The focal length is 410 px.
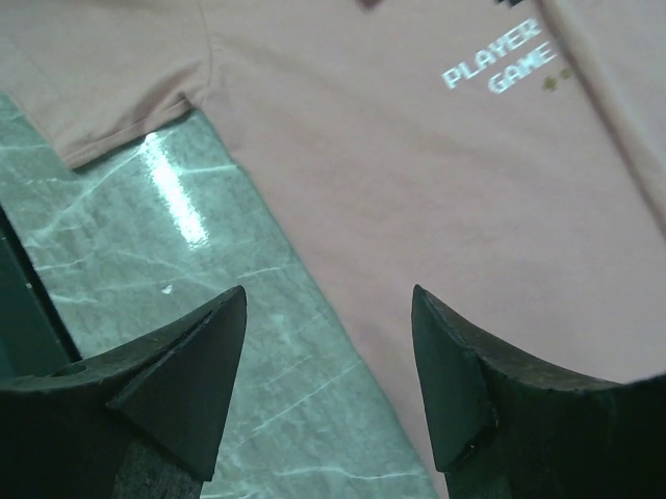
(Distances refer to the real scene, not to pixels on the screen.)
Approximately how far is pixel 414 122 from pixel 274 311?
0.166 meters

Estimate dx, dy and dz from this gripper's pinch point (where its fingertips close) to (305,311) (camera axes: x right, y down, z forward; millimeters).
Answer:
(-19, 26, 135)

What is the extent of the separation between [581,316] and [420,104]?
0.190 metres

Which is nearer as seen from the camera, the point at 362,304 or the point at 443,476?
the point at 443,476

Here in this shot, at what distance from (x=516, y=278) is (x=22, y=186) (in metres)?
0.351

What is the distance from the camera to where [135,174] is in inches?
11.14

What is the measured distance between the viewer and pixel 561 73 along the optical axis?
0.966 ft

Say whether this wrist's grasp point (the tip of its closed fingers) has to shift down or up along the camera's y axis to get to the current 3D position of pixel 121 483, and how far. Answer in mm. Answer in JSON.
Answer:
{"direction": "down", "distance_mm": 23}

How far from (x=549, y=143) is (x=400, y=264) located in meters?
0.140

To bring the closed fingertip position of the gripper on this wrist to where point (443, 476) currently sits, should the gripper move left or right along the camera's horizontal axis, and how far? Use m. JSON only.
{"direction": "right", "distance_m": 0.031}

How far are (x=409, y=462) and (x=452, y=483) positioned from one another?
21.1 centimetres

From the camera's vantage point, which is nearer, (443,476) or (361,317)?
(443,476)

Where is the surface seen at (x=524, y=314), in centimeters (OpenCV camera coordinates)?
(13.0, 4.8, 28.8)

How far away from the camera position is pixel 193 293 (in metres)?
0.282

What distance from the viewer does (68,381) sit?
6.7 cm

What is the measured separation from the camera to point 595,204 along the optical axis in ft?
0.960

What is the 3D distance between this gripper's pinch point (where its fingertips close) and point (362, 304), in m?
0.138

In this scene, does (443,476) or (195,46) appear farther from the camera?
(195,46)

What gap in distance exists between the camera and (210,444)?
0.111 m

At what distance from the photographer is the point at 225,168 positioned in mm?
285

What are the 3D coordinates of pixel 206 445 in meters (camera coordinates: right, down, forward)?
(-0.036, 0.053, 0.108)

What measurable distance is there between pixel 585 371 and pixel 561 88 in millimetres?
204

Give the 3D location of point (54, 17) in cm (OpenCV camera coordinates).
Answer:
(-20.0, -16.1, 28.3)

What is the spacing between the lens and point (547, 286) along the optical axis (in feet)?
0.950

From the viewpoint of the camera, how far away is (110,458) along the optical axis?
2.59 inches
